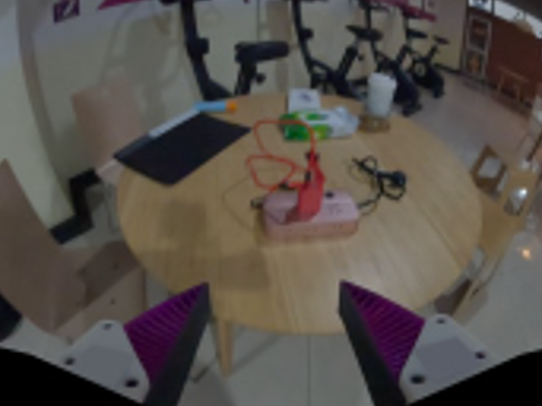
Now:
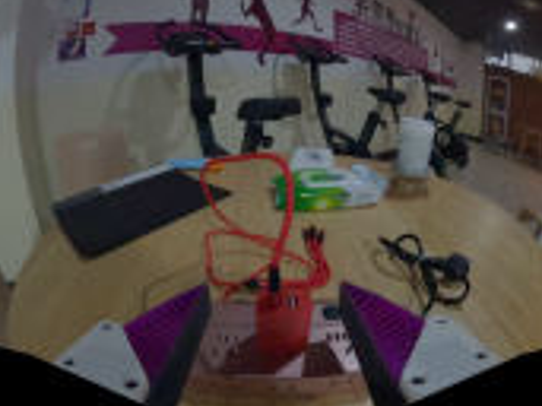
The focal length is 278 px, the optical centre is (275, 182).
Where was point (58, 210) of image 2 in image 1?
[122, 158]
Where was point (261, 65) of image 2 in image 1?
[245, 2]
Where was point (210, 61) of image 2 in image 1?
[200, 6]
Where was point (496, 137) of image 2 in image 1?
[474, 73]
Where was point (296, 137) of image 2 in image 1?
[279, 67]
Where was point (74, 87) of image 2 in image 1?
[72, 43]
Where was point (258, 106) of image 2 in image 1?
[253, 51]
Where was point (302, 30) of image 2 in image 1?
out of view
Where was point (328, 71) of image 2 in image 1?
[308, 7]
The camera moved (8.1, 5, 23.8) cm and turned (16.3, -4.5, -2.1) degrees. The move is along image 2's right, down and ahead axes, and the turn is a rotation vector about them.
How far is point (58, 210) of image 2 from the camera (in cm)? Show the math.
Same point in image 1: (122, 158)
Lens distortion: too large to triangulate
Depth by eye ≈ 40.6 cm
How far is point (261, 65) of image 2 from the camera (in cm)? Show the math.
Same point in image 1: (245, 2)
Lens distortion: too large to triangulate
Depth by eye ≈ 218.1 cm
